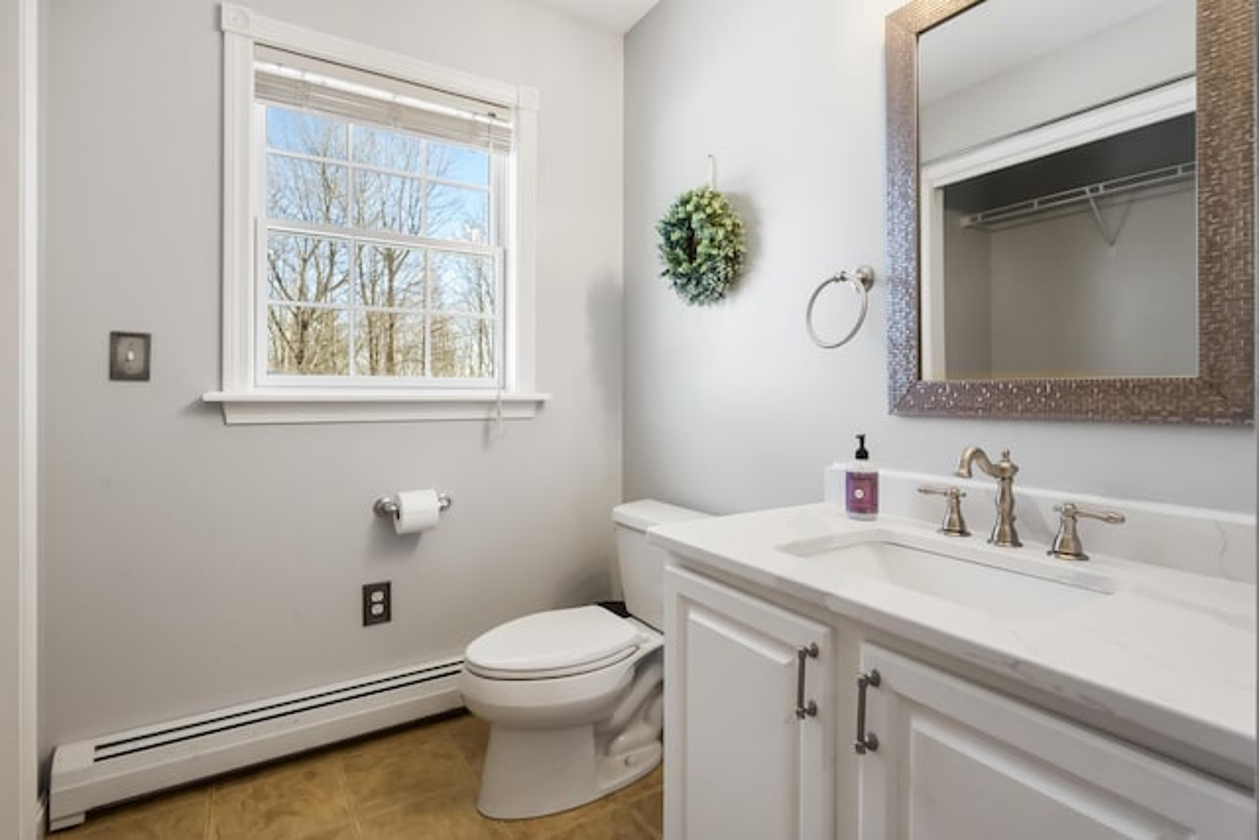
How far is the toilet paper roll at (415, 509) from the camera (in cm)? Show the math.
Edges: (396, 511), (441, 511)
Physical size ≈ 13.9 cm
Size in the image = 441 - 396 = 45 px
Focal length ≈ 620 px
Depth = focal length · physical size / size in the image = 620 · 13.9 / 45 = 191.5 cm
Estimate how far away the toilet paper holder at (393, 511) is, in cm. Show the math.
Edges: (372, 508), (452, 501)
Physical size ≈ 25.4 cm
Size in the image = √((452 - 372)² + (508 - 501)²) = 80 px
Depth = focal length · physical size / size in the image = 620 · 25.4 / 80 = 196.8 cm
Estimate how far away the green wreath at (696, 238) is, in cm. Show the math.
Edges: (702, 186), (701, 306)
Physical size ≈ 36.3 cm
Size in the image = √((702 - 701)² + (306 - 186)²) = 120 px
Depth = focal length · physical size / size in the image = 620 · 36.3 / 120 = 187.6 cm
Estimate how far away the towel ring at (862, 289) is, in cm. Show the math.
Edges: (839, 270), (838, 348)
Physical size ≈ 18.8 cm
Size in the image = √((839 - 838)² + (348 - 270)²) = 78 px
Depth = focal length · physical size / size in the image = 620 · 18.8 / 78 = 149.4 cm
